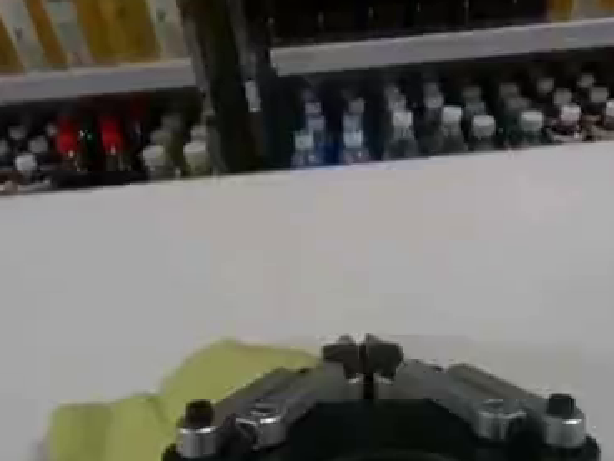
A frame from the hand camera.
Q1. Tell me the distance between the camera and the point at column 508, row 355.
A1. around 23 cm

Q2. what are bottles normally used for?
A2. holding drinks or other liquids

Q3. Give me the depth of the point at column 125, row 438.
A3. around 22 cm

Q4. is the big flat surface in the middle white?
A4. yes, it's white

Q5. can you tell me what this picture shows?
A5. a robot gripper is over a white surface with a yellow-green cloth on it, and there are shelves full of bottles in the background.

